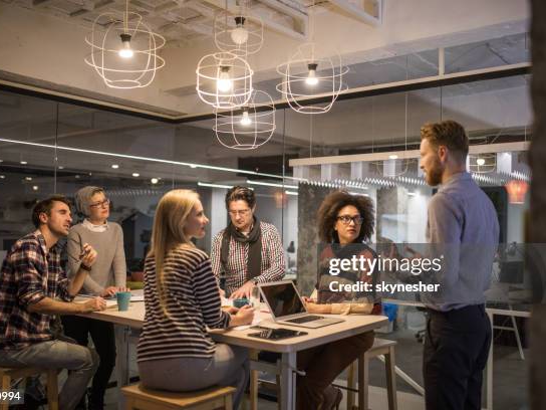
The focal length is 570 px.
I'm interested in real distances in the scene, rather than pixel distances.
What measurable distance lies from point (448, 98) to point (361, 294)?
1.97 m

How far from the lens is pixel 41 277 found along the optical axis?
10.1 ft

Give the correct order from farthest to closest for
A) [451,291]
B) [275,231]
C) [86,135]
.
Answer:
[86,135], [275,231], [451,291]

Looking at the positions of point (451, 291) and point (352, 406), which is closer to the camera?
point (451, 291)

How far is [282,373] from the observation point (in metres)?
2.53

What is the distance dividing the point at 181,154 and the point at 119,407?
3.76 metres

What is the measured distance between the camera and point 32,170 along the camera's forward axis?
491cm

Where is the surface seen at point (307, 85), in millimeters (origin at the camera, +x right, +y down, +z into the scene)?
(366, -1260, 6024)

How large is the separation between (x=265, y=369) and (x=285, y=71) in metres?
3.10

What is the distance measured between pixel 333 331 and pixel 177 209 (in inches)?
35.9

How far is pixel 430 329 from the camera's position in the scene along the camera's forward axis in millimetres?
2237

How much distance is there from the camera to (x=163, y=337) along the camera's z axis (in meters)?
2.43

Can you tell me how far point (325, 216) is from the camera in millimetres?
3388

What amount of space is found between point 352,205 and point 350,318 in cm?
67

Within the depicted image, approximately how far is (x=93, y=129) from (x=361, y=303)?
3.52 metres

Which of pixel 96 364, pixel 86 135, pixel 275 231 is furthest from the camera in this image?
pixel 86 135

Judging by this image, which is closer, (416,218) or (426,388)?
(426,388)

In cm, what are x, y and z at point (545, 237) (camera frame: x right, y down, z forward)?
(22, 3, 47)

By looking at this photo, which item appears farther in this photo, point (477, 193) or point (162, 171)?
point (162, 171)

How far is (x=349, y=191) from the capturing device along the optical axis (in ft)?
15.7

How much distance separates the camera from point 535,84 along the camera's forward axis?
466 millimetres

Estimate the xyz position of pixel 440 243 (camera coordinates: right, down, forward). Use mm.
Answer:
(637, 147, 2179)

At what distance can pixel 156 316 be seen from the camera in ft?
8.10
